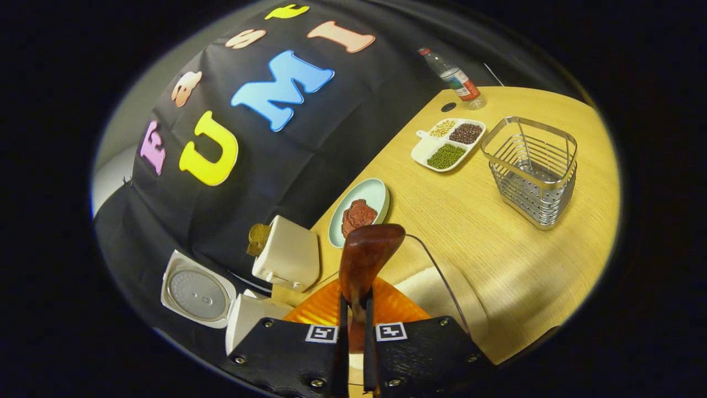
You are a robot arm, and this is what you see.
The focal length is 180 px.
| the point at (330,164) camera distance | 66.2 centimetres |
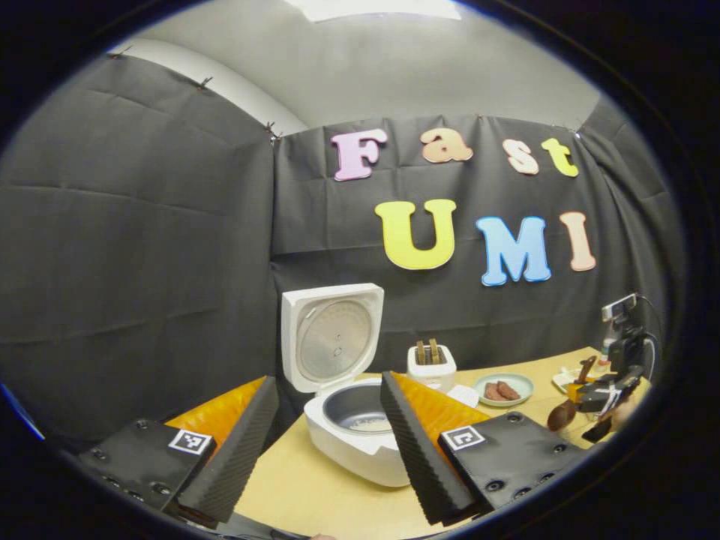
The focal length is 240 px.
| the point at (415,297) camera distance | 98.5 centimetres |
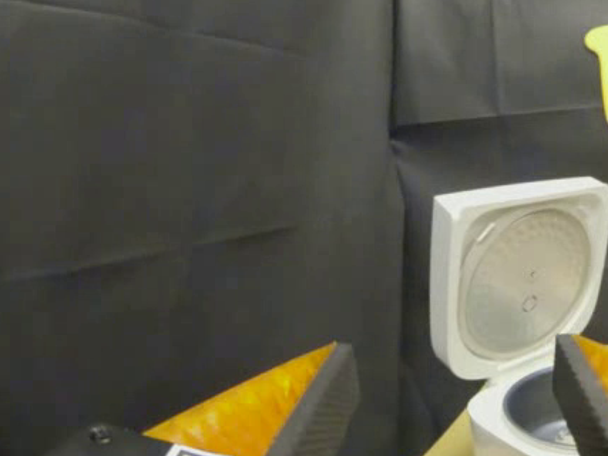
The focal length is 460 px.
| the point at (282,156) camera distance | 96.4 centimetres |
